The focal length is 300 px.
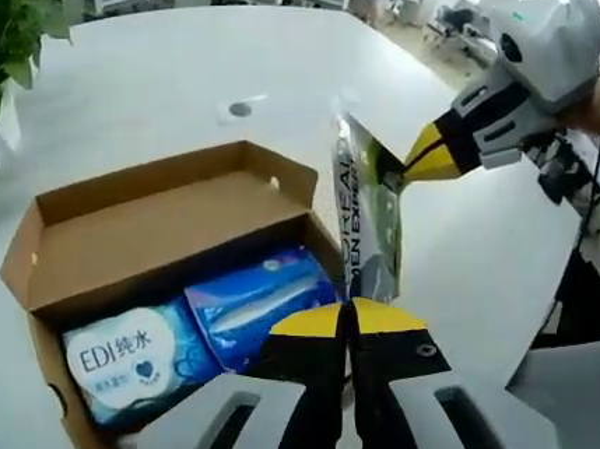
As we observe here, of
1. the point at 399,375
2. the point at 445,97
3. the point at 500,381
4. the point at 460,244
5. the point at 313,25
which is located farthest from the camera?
the point at 313,25

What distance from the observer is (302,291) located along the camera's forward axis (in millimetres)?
271

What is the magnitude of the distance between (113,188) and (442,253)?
1.475ft

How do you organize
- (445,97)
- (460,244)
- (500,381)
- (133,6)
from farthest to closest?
(133,6) > (445,97) > (460,244) > (500,381)

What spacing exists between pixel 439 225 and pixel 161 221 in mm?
389

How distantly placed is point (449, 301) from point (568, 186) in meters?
0.619

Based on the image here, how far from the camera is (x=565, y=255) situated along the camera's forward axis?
0.459 metres

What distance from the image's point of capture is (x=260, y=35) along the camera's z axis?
0.673 metres

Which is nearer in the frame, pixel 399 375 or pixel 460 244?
pixel 399 375

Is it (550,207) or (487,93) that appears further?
(550,207)

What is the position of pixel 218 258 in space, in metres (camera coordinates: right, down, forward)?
(-0.072, 0.031, 0.258)

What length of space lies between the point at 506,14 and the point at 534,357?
0.451 metres

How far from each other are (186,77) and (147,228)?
37.5cm

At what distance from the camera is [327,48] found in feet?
2.328

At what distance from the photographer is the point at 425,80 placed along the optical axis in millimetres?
746

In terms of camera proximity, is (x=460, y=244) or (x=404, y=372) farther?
(x=460, y=244)

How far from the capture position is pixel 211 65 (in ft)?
1.777

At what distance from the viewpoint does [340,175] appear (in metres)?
0.137

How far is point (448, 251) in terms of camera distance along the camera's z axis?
407mm

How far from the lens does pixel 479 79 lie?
187mm

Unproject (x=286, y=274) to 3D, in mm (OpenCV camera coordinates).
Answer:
(-14, 47, 277)

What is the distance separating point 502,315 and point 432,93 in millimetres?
623

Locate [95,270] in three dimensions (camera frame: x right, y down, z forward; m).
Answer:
(-0.178, 0.048, 0.212)
